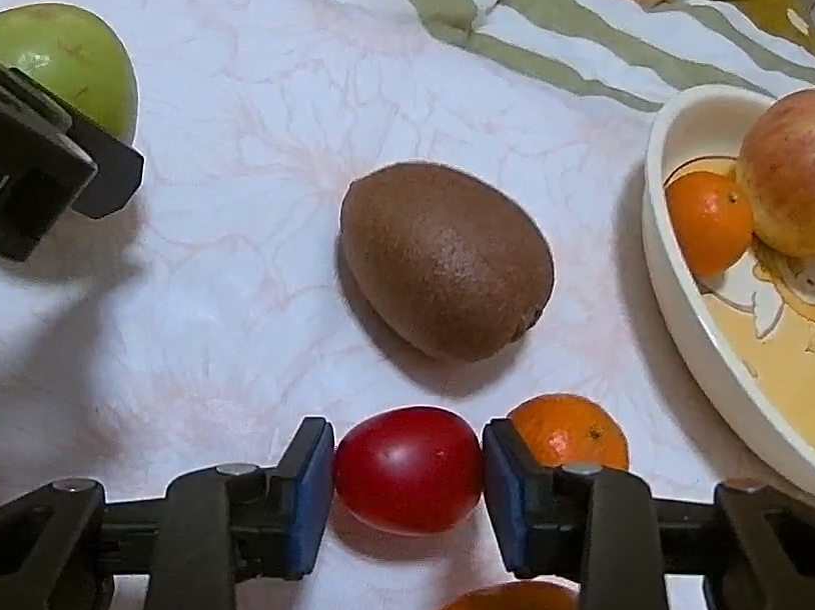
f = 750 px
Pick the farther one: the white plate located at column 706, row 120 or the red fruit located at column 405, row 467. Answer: The white plate.
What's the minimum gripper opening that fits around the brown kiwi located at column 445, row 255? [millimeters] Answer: Roughly 61mm.
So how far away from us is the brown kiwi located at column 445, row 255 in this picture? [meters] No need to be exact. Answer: Roughly 0.19m.
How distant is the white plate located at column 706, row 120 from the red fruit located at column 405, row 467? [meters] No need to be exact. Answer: Roughly 0.22m.
